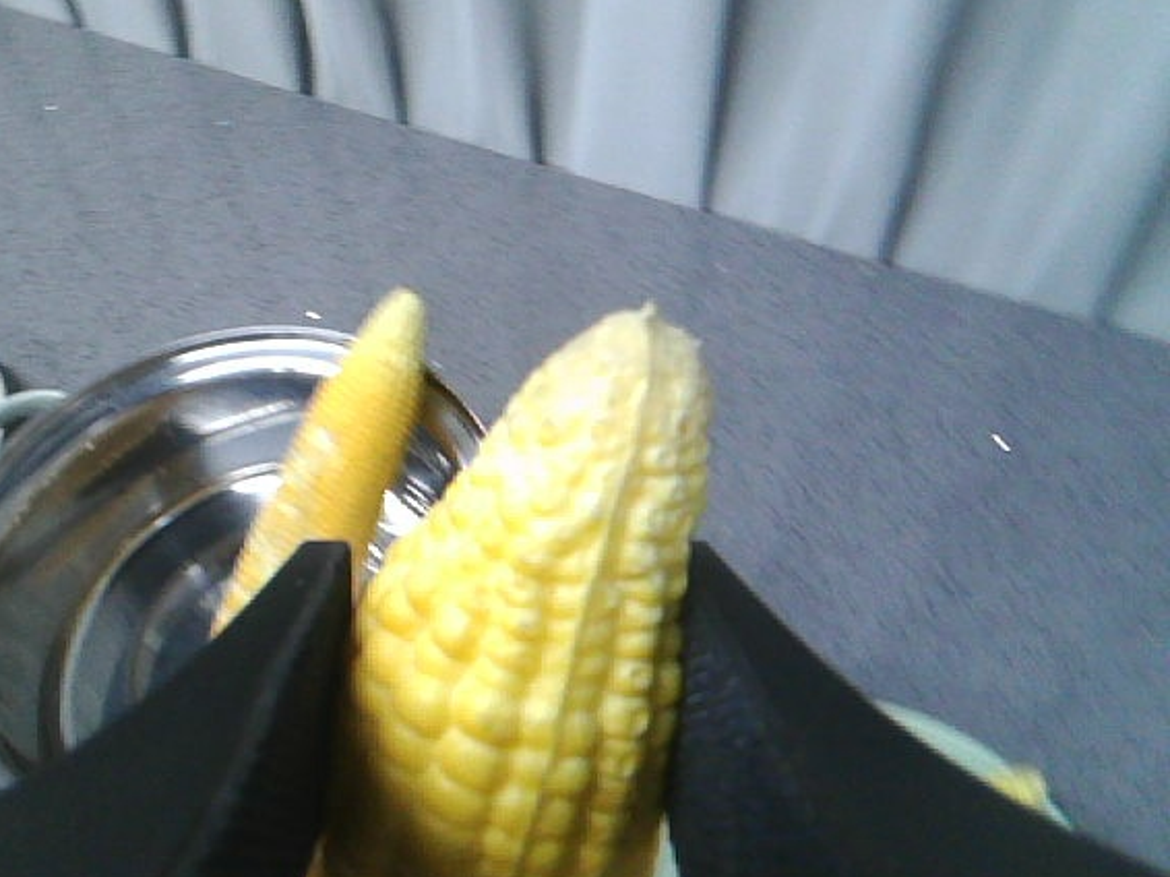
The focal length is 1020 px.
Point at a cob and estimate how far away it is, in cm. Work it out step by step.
Pixel: (511, 693)
Opposite edges: (374, 581), (676, 627)
Span in pixels = √((676 - 374)² + (627 - 581)²) = 305 px
Physical span ≈ 3.2 cm
Depth = focal length × physical span / span in pixels = 1020 × 3.2 / 305 = 10.7 cm
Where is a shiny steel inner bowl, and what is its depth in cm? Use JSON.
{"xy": [69, 580], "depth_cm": 45.4}
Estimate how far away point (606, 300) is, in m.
0.662
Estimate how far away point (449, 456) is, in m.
0.442
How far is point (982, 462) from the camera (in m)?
0.565
